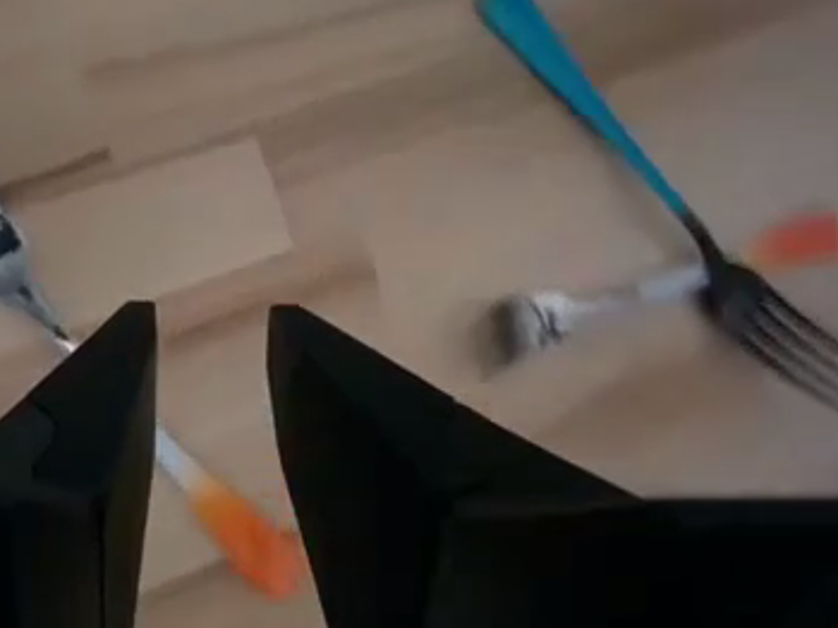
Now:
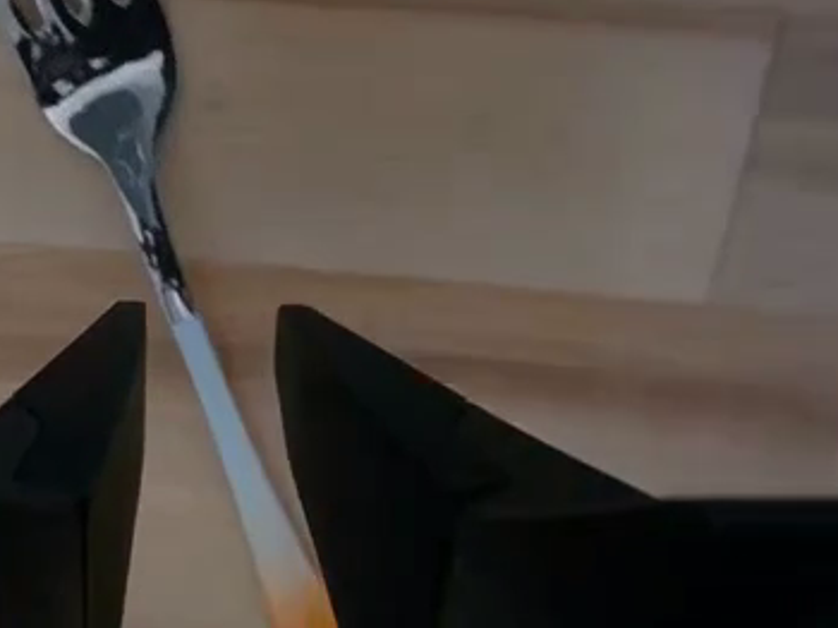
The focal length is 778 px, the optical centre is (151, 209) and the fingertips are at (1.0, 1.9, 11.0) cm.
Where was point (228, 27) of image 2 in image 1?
[43, 217]
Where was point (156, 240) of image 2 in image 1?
[55, 330]
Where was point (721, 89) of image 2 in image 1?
[251, 173]
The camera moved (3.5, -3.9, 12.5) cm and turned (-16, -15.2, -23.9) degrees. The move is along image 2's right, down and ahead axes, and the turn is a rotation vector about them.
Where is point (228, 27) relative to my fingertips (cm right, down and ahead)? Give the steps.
Match in image 1: (43, 217)
Lens distortion: small
With the camera's turn undone = (43, 217) rotated by (16, 15.2, 23.9) degrees = (299, -3)
Shift in x = 299 - 228 = 71 px
Pixels from centre = 299 - 151 = 148 px
Depth = (focal length * move right - pixels from centre * move ahead) / shift = (778 * 3.5 - 148 * 12.5) / 71 = (2723 - 1850) / 71 = 873 / 71 = 12.3 cm
Right of the camera = (x - centre x) * depth / focal length = (228 - 151) * 12.3 / 778 = 1.2 cm
Down from the camera = (y - centre y) * depth / focal length = (27 - 209) * 12.3 / 778 = -2.9 cm
From the fingertips = (right, down, depth) - fingertips = (1.2, -2.9, 12.3) - (1.0, 1.9, 11.0) = (0.2, -4.8, 1.3) cm
Would closing now pinch that exact spot? no
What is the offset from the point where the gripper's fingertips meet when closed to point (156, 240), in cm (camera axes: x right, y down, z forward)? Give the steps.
Match in image 1: (55, 330)
Lens distortion: small
With the camera's turn undone = (55, 330) rotated by (16, 15.2, 23.9) degrees = (262, 110)
Shift in y = 110 - 240 = -130 px
Pixels from centre = 110 - 209 = -99 px
Depth = (focal length * move down - pixels from centre * move ahead) / shift = (778 * (-3.9) - (-99) * 12.5) / (-130) = (-3034.2 - (-1237.5)) / (-130) = -1796.7 / (-130) = 13.8 cm
Right of the camera = (x - centre x) * depth / focal length = (156 - 151) * 13.8 / 778 = 0.1 cm
Down from the camera = (y - centre y) * depth / focal length = (240 - 209) * 13.8 / 778 = 0.5 cm
From the fingertips = (right, down, depth) - fingertips = (0.1, 0.5, 13.8) - (1.0, 1.9, 11.0) = (-0.9, -1.4, 2.8) cm
Would closing now pinch that exact spot? no
